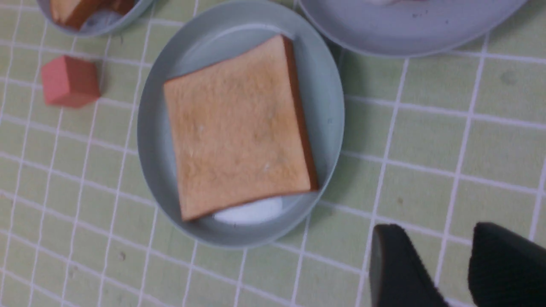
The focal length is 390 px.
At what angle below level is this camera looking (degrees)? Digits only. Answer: 66
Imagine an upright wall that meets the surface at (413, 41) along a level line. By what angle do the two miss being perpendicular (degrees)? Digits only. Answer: 28
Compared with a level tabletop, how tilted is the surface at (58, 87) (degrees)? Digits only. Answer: 3
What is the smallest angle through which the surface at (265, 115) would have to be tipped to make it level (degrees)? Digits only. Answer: 4
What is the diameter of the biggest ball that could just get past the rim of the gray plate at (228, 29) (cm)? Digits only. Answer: 18.2
